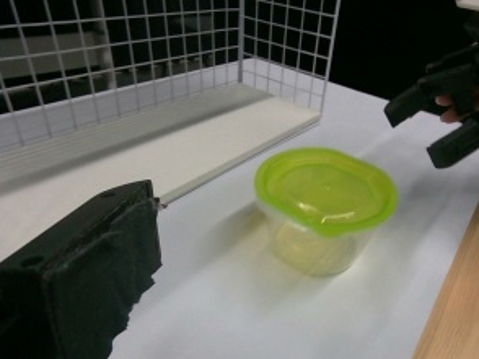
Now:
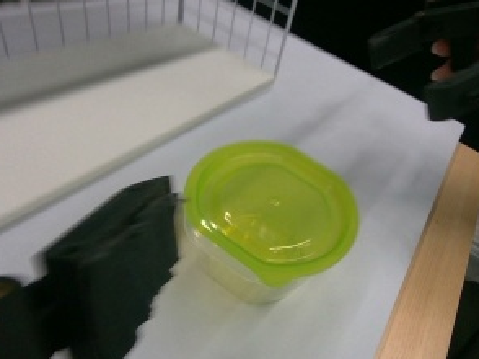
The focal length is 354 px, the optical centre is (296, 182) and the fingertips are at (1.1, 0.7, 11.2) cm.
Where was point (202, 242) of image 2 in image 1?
[272, 213]
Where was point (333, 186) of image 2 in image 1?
[373, 175]
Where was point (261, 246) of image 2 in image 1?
[318, 215]
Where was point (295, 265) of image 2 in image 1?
[346, 225]
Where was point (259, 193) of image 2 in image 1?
[314, 182]
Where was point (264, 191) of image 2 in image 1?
[317, 181]
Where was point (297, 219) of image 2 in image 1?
[345, 197]
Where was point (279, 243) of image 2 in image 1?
[332, 213]
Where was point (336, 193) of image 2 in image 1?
[376, 179]
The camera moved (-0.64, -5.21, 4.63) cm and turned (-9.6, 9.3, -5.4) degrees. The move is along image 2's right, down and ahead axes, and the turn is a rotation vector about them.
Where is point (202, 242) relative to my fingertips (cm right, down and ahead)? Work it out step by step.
Same point in image 1: (272, 213)
Lens distortion: small
Without the rotation = (272, 213) rotated by (9.6, -9.3, 5.4) degrees = (213, 148)
Shift in y = 148 − 242 = -94 px
Pixels from centre = 148 − 182 = -34 px
Depth = (focal length × move down − pixels from centre × move ahead) / shift = (354 × (-5.21) − (-34) × 4.63) / (-94) = (-1844.34 − (-157.42)) / (-94) = -1686.92 / (-94) = 17.9 cm
Right of the camera = (x − centre x) × depth / focal length = (202 − 296) × 17.9 / 354 = -4.8 cm
Down from the camera = (y − centre y) × depth / focal length = (242 − 182) × 17.9 / 354 = 3.0 cm
Offset = (right, down, depth) − fingertips = (-4.8, 3.0, 17.9) − (1.1, 0.7, 11.2) = (-5.9, 2.3, 6.7) cm
Between the fingers? no
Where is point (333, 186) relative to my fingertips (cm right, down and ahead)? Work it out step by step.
Same point in image 1: (373, 175)
Lens distortion: small
Without the rotation = (373, 175) rotated by (9.6, -9.3, 5.4) degrees = (318, 120)
Shift in y = 120 − 186 = -66 px
Pixels from centre = 120 − 182 = -62 px
Depth = (focal length × move down − pixels from centre × move ahead) / shift = (354 × (-5.21) − (-62) × 4.63) / (-66) = (-1844.34 − (-287.06)) / (-66) = -1557.28 / (-66) = 23.6 cm
Right of the camera = (x − centre x) × depth / focal length = (333 − 296) × 23.6 / 354 = 2.5 cm
Down from the camera = (y − centre y) × depth / focal length = (186 − 182) × 23.6 / 354 = 0.3 cm
Offset = (right, down, depth) − fingertips = (2.5, 0.3, 23.6) − (1.1, 0.7, 11.2) = (1.4, -0.4, 12.4) cm
Between the fingers? no
